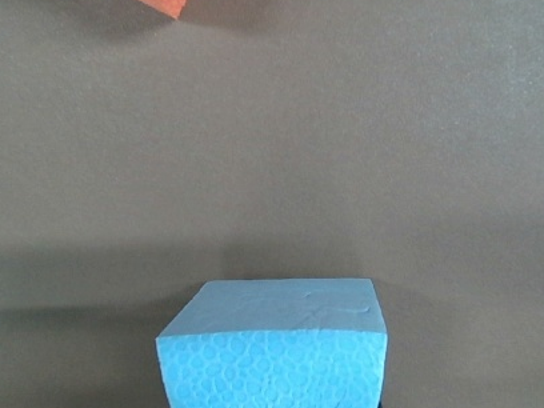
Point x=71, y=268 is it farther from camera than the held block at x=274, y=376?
yes
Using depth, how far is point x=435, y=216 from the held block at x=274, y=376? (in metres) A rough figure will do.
0.09
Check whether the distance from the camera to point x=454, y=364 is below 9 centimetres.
no
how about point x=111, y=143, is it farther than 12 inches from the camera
no
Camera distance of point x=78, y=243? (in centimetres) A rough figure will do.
20
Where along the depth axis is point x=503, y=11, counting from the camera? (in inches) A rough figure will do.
7
